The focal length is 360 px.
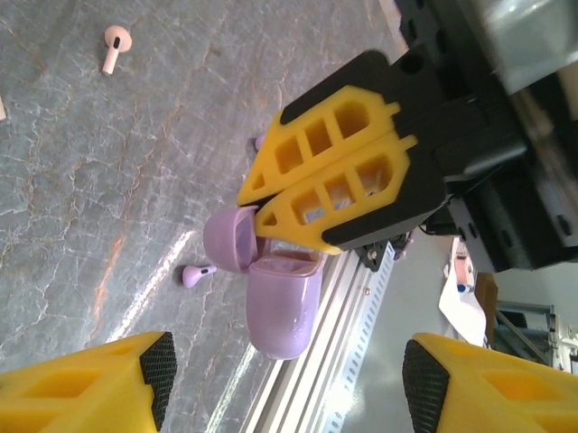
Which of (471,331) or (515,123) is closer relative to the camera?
(515,123)

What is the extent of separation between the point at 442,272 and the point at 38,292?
72.1 centimetres

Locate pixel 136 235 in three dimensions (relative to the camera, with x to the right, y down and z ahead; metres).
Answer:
(-0.102, 0.013, 0.246)

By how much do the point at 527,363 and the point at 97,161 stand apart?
24.0cm

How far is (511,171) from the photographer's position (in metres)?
0.11

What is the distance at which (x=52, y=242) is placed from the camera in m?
0.21

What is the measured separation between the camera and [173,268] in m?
0.27

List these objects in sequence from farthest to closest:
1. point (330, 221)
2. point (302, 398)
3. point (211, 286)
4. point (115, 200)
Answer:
point (302, 398), point (211, 286), point (115, 200), point (330, 221)

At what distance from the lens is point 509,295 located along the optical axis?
319.5 cm

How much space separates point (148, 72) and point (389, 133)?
216 millimetres

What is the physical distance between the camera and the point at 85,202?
0.22 metres

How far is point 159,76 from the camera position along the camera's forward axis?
0.26 m

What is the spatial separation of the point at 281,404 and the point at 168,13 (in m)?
0.36

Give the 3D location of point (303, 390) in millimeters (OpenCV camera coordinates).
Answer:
(21, 186, 379)

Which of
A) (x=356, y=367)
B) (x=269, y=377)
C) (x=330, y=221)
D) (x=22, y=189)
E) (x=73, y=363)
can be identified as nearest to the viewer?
(x=73, y=363)

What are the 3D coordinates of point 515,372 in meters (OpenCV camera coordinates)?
(0.044, 0.029, 0.067)

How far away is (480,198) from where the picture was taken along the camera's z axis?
0.12 meters

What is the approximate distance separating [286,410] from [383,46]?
0.53 meters

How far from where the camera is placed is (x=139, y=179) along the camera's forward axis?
248 mm

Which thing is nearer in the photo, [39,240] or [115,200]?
[39,240]

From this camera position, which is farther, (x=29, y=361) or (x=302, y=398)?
(x=302, y=398)

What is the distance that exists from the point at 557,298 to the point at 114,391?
12.386 feet

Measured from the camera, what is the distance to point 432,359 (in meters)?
0.07
